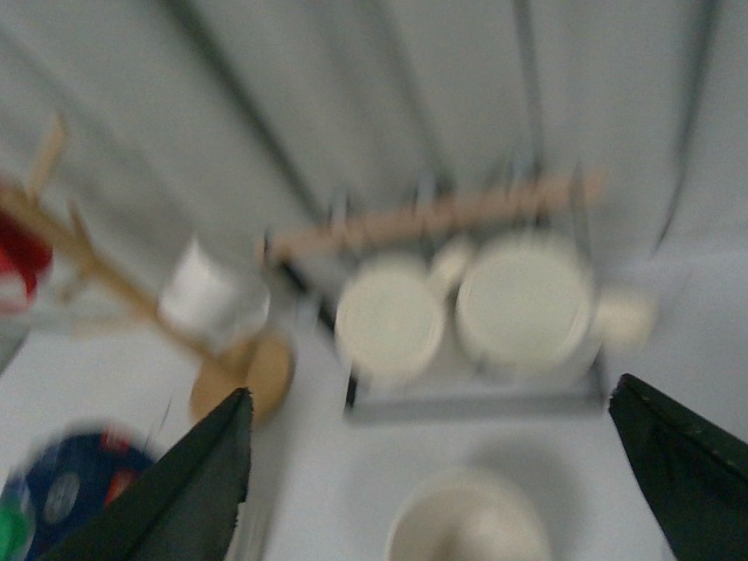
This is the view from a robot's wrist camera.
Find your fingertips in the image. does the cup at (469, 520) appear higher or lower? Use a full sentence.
In the image, the cup at (469, 520) appears lower than the fingertips.
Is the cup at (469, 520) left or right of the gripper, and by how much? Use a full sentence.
The lateral move that lines the hand up with the cup at (469, 520) is 53 mm to the right.
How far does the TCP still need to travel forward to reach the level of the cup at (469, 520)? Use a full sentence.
Looking down the gripper's axis, the fingertips are behind the cup at (469, 520) by 108 mm.
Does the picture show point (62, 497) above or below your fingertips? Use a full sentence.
Point (62, 497) appears below the fingertips in the picture.
